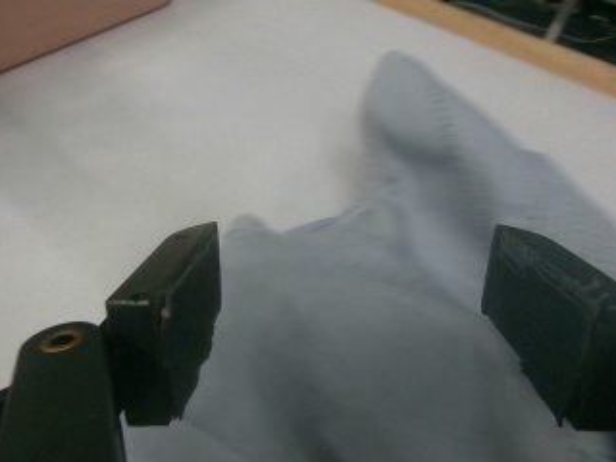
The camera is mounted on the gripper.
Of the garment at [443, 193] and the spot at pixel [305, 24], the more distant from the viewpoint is the spot at pixel [305, 24].
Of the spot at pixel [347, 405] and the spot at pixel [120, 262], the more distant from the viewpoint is the spot at pixel [120, 262].
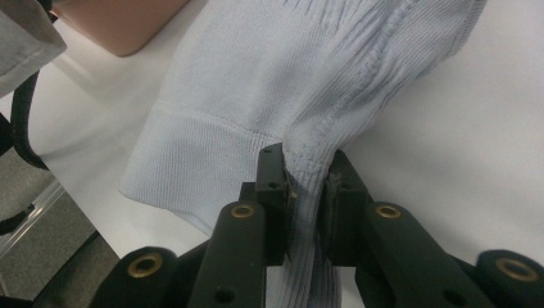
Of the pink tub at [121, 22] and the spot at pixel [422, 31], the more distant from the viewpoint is the pink tub at [121, 22].
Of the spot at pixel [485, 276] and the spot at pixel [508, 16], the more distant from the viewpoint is the spot at pixel [508, 16].
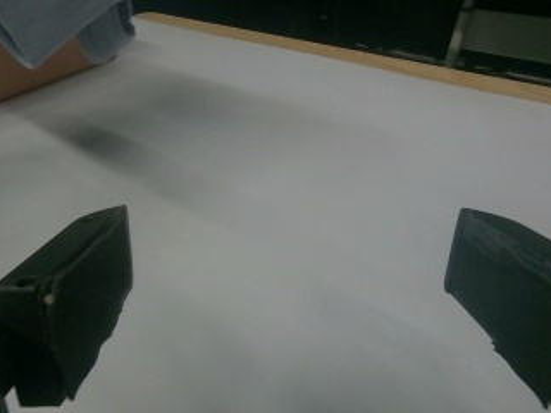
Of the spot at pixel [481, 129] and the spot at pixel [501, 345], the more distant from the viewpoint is the spot at pixel [481, 129].
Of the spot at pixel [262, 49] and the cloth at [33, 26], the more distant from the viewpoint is the spot at pixel [262, 49].
